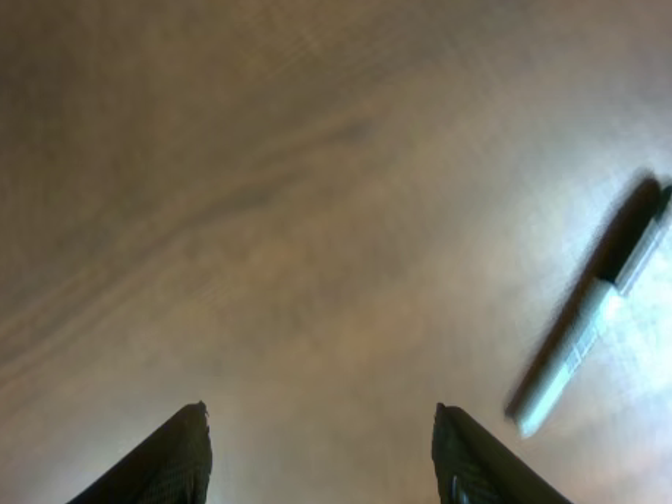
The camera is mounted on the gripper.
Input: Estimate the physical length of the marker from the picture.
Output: 13.7 cm
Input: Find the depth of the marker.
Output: 21.5 cm
